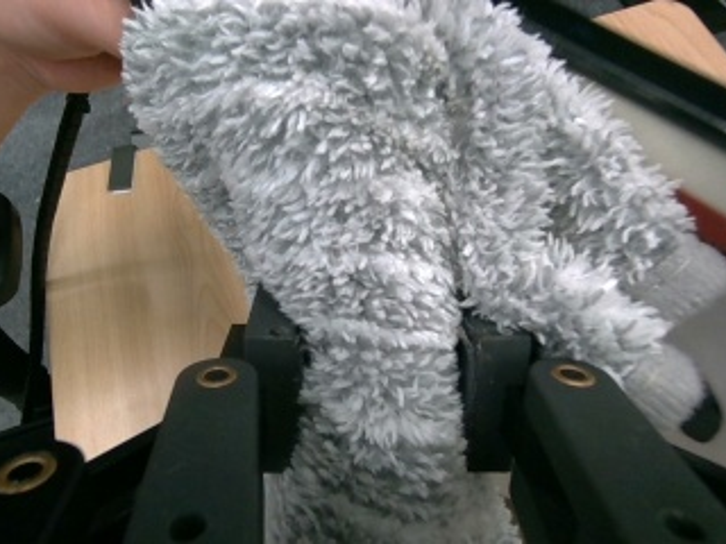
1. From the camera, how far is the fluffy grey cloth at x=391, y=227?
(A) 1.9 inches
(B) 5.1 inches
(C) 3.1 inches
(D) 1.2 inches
C
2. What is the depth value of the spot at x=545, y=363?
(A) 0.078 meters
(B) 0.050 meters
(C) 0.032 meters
A
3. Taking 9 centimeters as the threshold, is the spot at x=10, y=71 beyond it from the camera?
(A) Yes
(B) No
A
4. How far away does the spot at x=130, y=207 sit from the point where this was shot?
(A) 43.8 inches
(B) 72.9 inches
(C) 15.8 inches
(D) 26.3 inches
C
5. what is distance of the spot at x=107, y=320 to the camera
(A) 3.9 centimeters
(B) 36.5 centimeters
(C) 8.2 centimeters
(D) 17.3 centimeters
B
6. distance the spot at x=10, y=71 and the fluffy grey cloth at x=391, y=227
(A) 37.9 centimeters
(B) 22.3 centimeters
B
